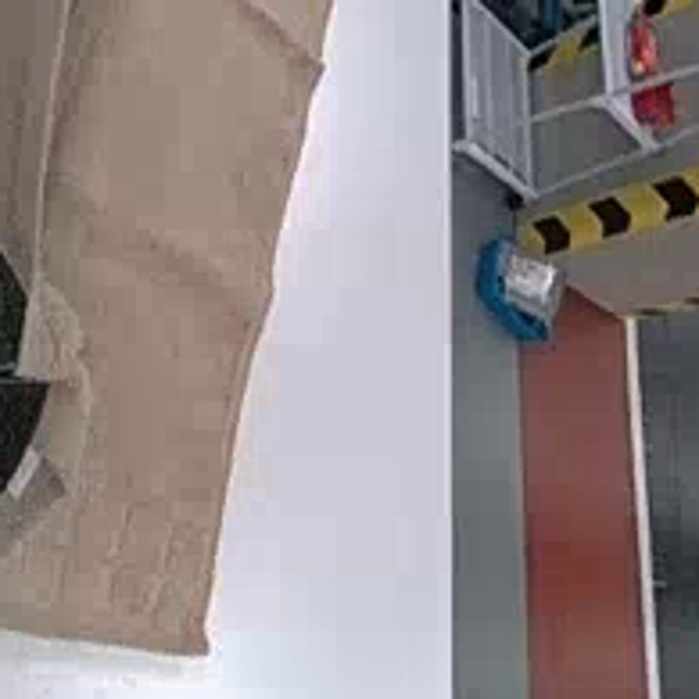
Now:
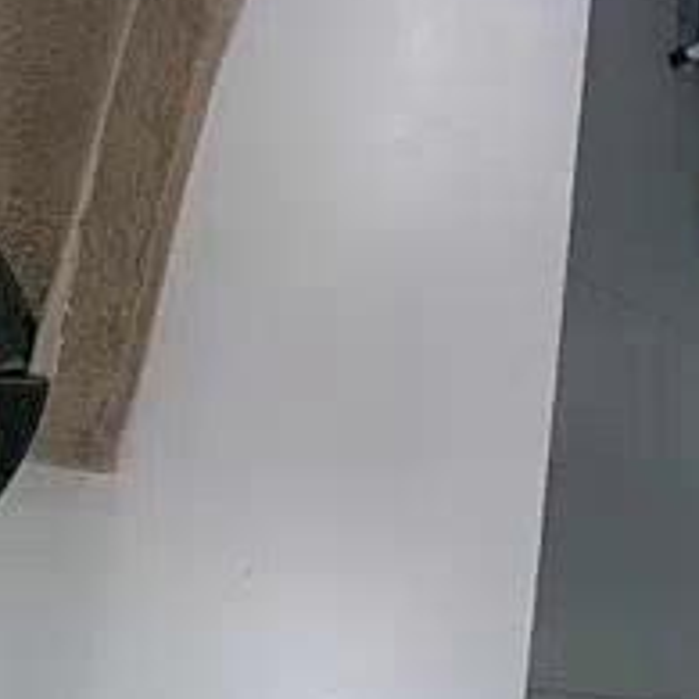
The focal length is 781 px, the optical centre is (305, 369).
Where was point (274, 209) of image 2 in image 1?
[290, 408]
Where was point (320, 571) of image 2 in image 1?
[335, 649]
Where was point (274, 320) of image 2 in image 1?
[297, 484]
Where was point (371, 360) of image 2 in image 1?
[350, 500]
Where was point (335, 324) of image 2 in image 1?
[329, 480]
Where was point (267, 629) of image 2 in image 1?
[310, 693]
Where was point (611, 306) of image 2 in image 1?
hidden
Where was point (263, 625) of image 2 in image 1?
[308, 691]
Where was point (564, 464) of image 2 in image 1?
hidden
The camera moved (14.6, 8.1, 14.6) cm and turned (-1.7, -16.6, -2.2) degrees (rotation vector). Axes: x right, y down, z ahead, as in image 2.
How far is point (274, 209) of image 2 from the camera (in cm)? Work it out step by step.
Match in image 1: (290, 408)
Lens distortion: small
Without the rotation = (290, 408) rotated by (1.7, 16.6, 2.2) degrees = (520, 390)
Disparity in x = 520 - 274 = 246 px
Pixels from centre = 520 - 305 = 215 px
Depth = (focal length · move right - pixels from centre · move ahead) / disparity = (781 · 14.6 - 215 · 14.6) / 246 = (11402.6 - 3139) / 246 = 8263.6 / 246 = 33.6 cm
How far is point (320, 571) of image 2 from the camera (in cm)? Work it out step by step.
Match in image 1: (335, 649)
Lens distortion: small
Without the rotation = (335, 649) rotated by (1.7, 16.6, 2.2) degrees = (558, 643)
Disparity in x = 558 - 320 = 238 px
Pixels from centre = 558 - 305 = 253 px
Depth = (focal length · move right - pixels from centre · move ahead) / disparity = (781 · 14.6 - 253 · 14.6) / 238 = (11402.6 - 3693.8) / 238 = 7708.8 / 238 = 32.4 cm
